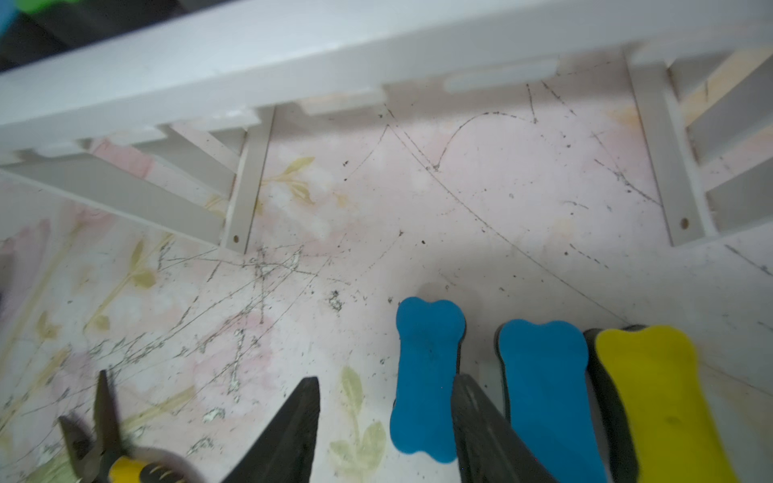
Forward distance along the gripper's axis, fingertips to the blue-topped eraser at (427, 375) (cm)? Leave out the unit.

3

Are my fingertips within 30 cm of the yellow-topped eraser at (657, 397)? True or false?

True

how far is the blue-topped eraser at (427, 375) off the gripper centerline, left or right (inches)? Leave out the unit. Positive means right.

+1

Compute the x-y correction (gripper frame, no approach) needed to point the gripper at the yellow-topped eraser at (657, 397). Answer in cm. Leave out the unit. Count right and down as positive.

+12, +2

